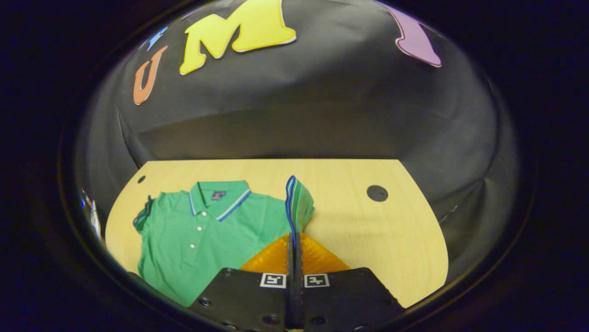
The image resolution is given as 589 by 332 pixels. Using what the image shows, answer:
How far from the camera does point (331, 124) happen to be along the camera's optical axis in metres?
0.338

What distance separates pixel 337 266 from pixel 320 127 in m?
0.335

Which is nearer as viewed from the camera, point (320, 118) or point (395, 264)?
point (395, 264)

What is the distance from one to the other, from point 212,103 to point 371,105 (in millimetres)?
401

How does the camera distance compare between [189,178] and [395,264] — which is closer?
[395,264]

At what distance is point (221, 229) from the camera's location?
0.234m

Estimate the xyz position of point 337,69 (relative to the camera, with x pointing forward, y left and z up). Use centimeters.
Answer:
(23.1, -8.9, 24.0)

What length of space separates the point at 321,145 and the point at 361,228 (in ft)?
0.847

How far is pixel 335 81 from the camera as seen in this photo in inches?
10.00

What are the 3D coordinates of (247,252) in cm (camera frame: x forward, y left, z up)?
(20.0, 7.8, -15.5)

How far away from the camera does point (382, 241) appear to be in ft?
0.645

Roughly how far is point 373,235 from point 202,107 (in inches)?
20.71

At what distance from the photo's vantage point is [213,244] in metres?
0.201

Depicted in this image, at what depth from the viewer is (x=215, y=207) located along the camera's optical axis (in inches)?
10.71

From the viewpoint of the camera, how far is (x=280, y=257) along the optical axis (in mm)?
90

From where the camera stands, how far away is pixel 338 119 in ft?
1.067

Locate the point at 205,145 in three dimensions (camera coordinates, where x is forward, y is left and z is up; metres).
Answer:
(0.406, 0.286, 0.090)

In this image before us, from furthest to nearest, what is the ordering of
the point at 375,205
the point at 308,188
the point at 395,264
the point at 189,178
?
the point at 189,178, the point at 308,188, the point at 375,205, the point at 395,264

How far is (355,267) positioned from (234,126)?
440 millimetres

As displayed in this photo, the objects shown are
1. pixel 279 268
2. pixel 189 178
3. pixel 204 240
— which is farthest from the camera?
pixel 189 178

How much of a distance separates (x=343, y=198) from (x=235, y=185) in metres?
0.252

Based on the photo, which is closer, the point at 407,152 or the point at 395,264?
the point at 395,264

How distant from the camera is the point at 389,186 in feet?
1.018
